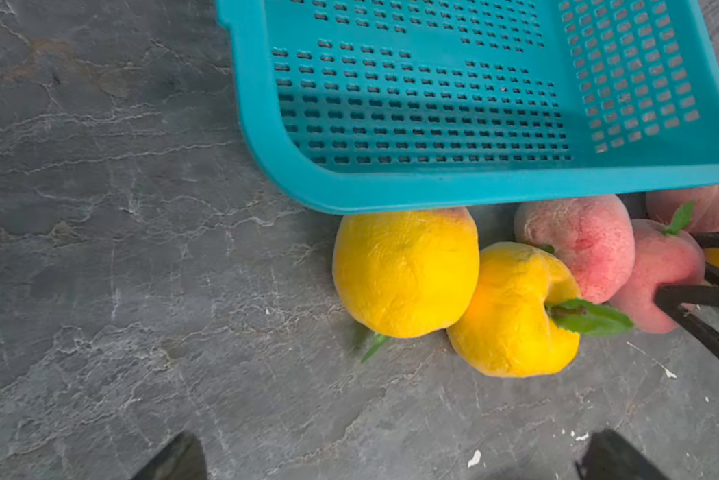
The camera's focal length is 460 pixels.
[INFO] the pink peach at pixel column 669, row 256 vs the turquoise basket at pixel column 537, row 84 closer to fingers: pink peach
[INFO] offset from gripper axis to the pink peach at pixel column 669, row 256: right: 19.7 cm, down: 9.8 cm
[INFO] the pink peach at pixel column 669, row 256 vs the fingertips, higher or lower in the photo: higher
